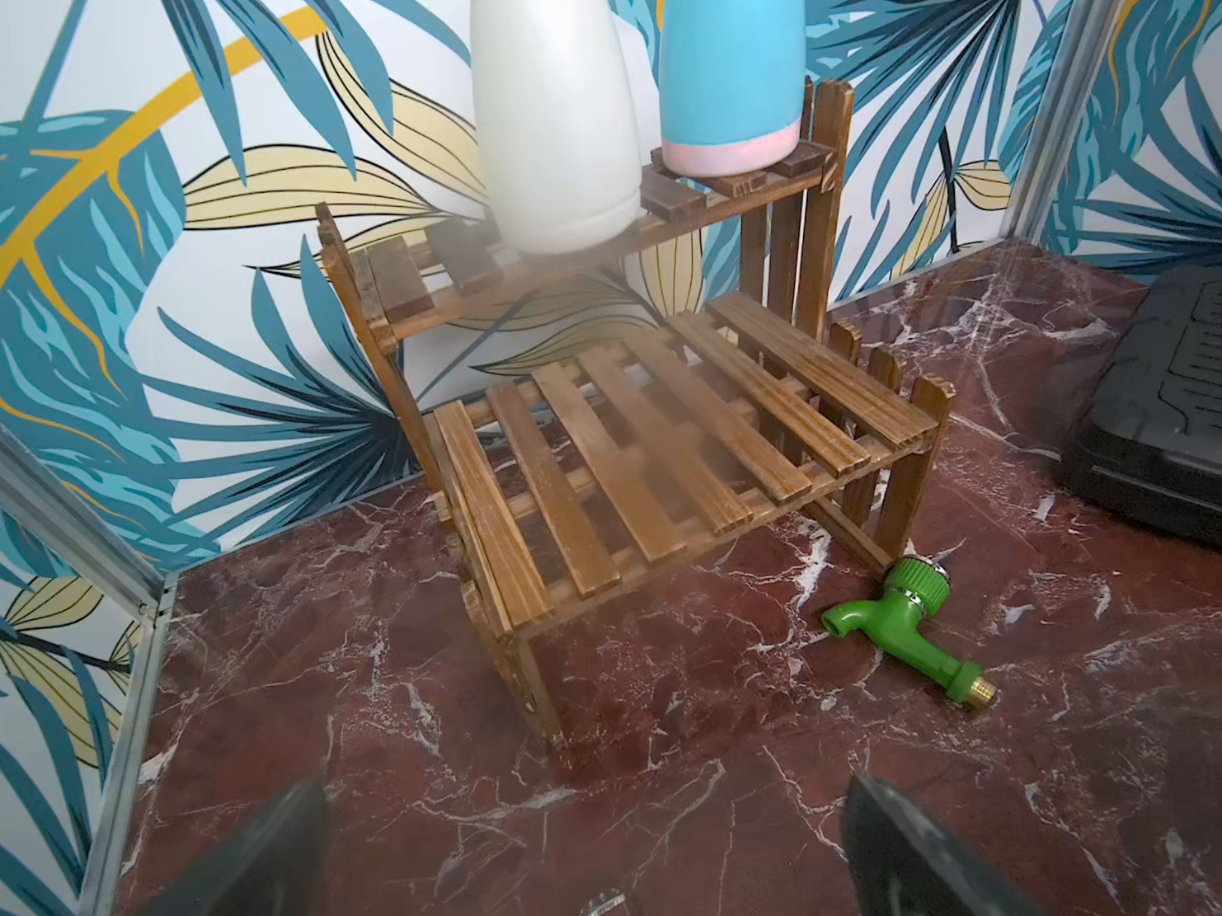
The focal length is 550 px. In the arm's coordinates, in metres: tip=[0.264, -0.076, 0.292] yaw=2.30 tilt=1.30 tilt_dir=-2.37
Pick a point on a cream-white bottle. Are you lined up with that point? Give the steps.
Cream-white bottle: pixel (553, 102)
Where the gripper would land if lowered vertically: below the picture
Gap right in the picture ~ -0.006 m
Gap up in the picture ~ 0.256 m
Picture right, in the arm's axes = (cos(yaw), sin(yaw)) = (cos(2.30), sin(2.30)) = (-0.666, 0.746)
Picture up, in the arm's axes = (-sin(yaw), cos(yaw)) = (-0.746, -0.666)
Move = gap right * picture right + gap up * picture up = -0.006 * (-0.666, 0.746) + 0.256 * (-0.746, -0.666) = (-0.187, -0.175) m
Target = tip + move = (0.264, -0.076) + (-0.187, -0.175) = (0.077, -0.251) m
Length of the move = sqrt((-0.187)**2 + (-0.175)**2) = 0.256 m
Lined up (within 0.02 m)? 0.256 >= 0.02, so no
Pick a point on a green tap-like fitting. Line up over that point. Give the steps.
Green tap-like fitting: pixel (916, 589)
Where the gripper would land if lowered vertically: below the picture
Gap right in the picture ~ 0.208 m
Gap up in the picture ~ 0.209 m
Picture right, in the arm's axes = (cos(yaw), sin(yaw)) = (cos(2.30), sin(2.30)) = (-0.666, 0.746)
Picture up, in the arm's axes = (-sin(yaw), cos(yaw)) = (-0.746, -0.666)
Move = gap right * picture right + gap up * picture up = 0.208 * (-0.666, 0.746) + 0.209 * (-0.746, -0.666) = (-0.294, 0.016) m
Target = tip + move = (0.264, -0.076) + (-0.294, 0.016) = (-0.030, -0.060) m
Length of the move = sqrt((-0.294)**2 + 0.016**2) = 0.294 m
Lined up before the move (within 0.02 m)? 0.294 >= 0.02, so no
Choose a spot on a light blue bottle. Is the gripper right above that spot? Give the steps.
Light blue bottle: pixel (729, 40)
Where the gripper would land if lowered vertically: below the picture
Gap right in the picture ~ 0.084 m
Gap up in the picture ~ 0.322 m
Picture right, in the arm's axes = (cos(yaw), sin(yaw)) = (cos(2.30), sin(2.30)) = (-0.666, 0.746)
Picture up, in the arm's axes = (-sin(yaw), cos(yaw)) = (-0.746, -0.666)
Move = gap right * picture right + gap up * picture up = 0.084 * (-0.666, 0.746) + 0.322 * (-0.746, -0.666) = (-0.296, -0.152) m
Target = tip + move = (0.264, -0.076) + (-0.296, -0.152) = (-0.032, -0.228) m
Length of the move = sqrt((-0.296)**2 + (-0.152)**2) = 0.333 m
Lined up (within 0.02 m)? 0.333 >= 0.02, so no
